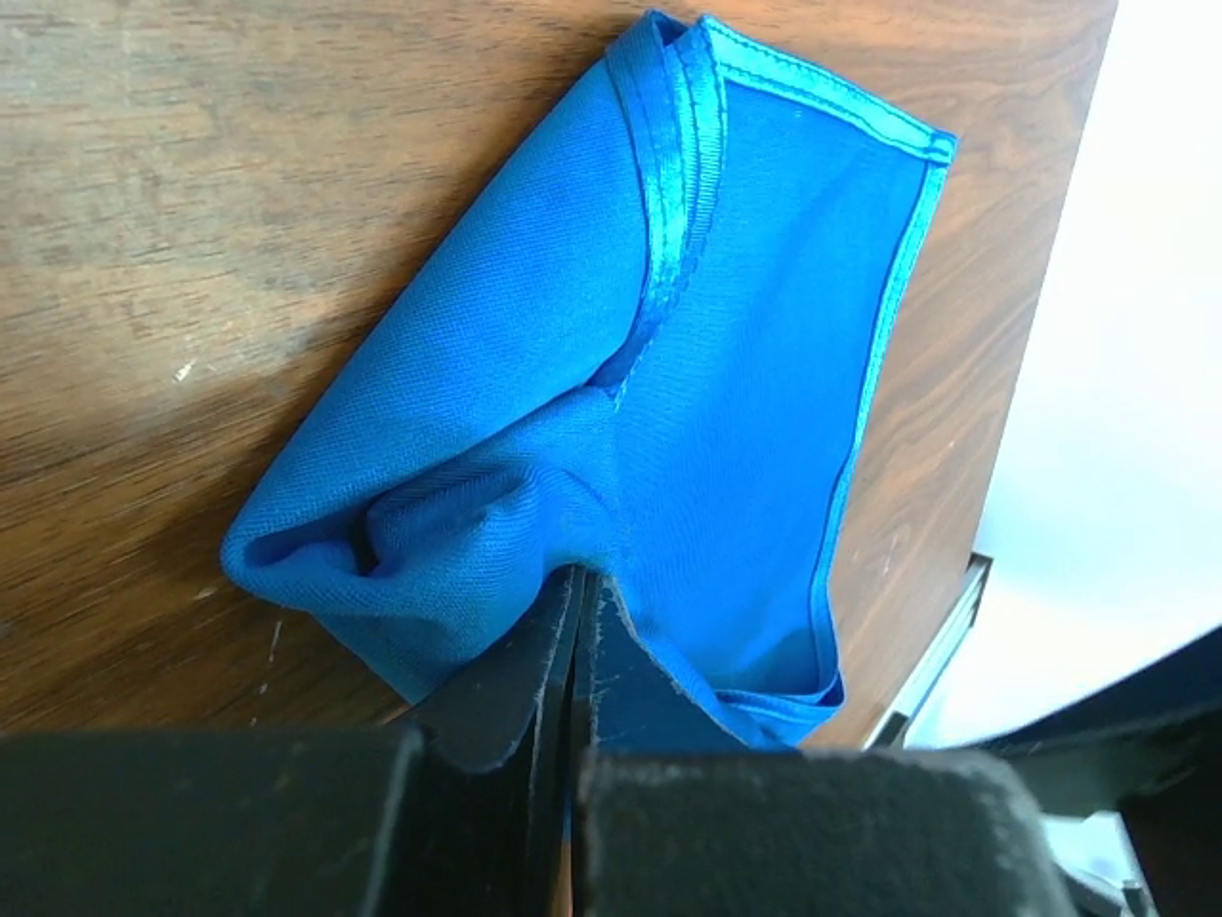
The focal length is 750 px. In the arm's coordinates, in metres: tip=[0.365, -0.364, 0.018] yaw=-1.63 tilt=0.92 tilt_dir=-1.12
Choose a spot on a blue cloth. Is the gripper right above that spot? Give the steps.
Blue cloth: pixel (621, 377)
Spot straight below the gripper: (540, 565)
Offset right in the picture: about 0.018 m
Offset up in the picture: about 0.038 m
Picture right, in the arm's axes = (cos(yaw), sin(yaw)) = (cos(-1.63), sin(-1.63)) = (-0.059, -0.998)
Picture up, in the arm's axes = (-sin(yaw), cos(yaw)) = (0.998, -0.059)
Move = offset right * picture right + offset up * picture up = 0.018 * (-0.059, -0.998) + 0.038 * (0.998, -0.059) = (0.037, -0.020) m
Goal = tip + move = (0.365, -0.364) + (0.037, -0.020) = (0.402, -0.384) m
Length of the move = sqrt(0.037^2 + (-0.020)^2) = 0.042 m
Lined up (within 0.02 m)? 0.042 >= 0.02, so no
